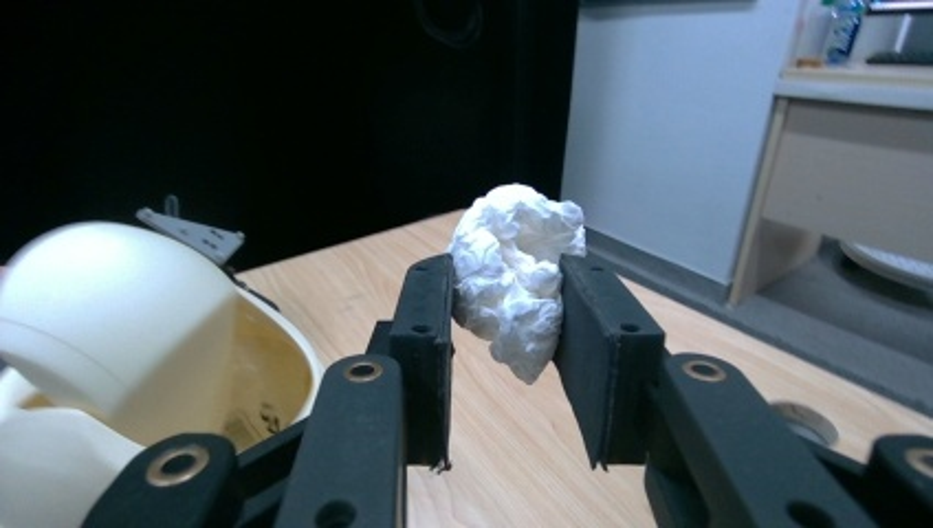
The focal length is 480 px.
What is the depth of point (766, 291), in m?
1.666
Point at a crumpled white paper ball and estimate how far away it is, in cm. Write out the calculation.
Position in the image: (513, 271)
Edges: (453, 262), (559, 294)
Span in the image = √((559 - 453)² + (294 - 262)²) = 111 px
True span ≈ 2.3 cm
Depth = focal length × true span / span in the image = 480 × 2.3 / 111 = 9.9 cm
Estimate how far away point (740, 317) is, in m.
1.534
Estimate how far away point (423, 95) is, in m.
1.275
